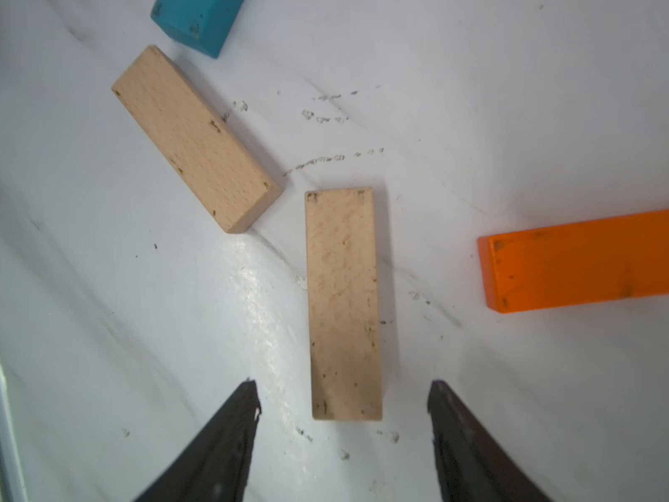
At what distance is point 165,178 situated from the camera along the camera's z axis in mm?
143

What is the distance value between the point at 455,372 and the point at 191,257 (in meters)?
0.13

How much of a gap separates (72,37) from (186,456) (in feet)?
0.67

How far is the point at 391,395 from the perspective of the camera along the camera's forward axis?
0.13 metres

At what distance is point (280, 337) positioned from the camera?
0.445 feet

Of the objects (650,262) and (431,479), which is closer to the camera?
(650,262)

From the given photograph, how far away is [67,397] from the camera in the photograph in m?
0.15

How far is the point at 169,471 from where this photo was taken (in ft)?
0.22

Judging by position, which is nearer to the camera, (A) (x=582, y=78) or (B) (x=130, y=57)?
(A) (x=582, y=78)

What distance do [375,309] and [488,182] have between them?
72mm

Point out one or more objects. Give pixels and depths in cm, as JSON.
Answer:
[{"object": "teal plank", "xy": [196, 19], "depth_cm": 12.4}, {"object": "beige plank", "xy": [344, 304], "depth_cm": 11.6}]

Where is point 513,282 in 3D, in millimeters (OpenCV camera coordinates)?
(70, 11, 108)

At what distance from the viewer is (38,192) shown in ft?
0.50

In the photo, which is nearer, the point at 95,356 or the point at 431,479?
the point at 431,479

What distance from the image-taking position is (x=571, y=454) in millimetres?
118

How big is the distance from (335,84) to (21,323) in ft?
0.66

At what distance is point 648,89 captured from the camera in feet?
0.37

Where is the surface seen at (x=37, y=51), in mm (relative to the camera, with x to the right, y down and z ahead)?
(-163, -102, 154)
